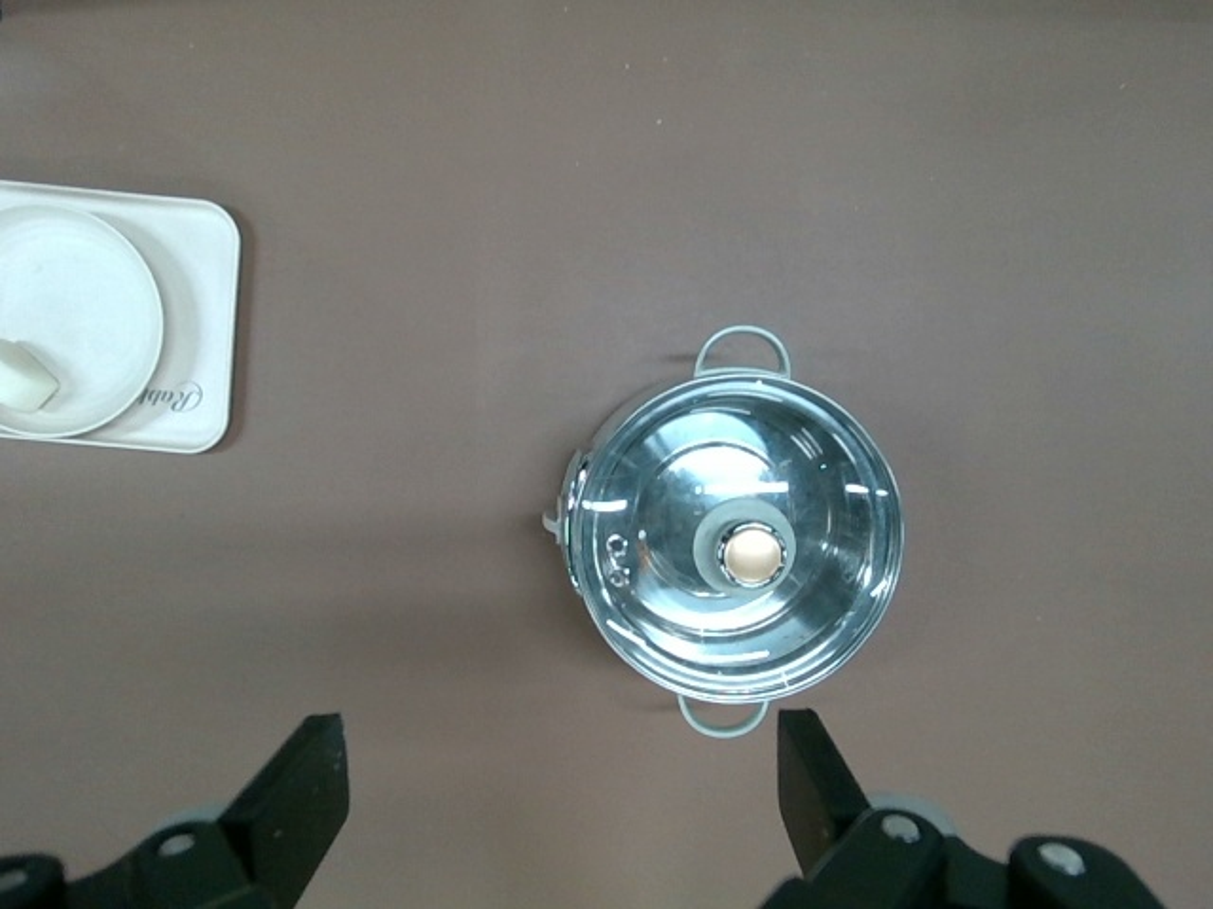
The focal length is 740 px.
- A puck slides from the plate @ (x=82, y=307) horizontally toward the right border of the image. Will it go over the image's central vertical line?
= yes
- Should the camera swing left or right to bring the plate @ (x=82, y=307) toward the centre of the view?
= left
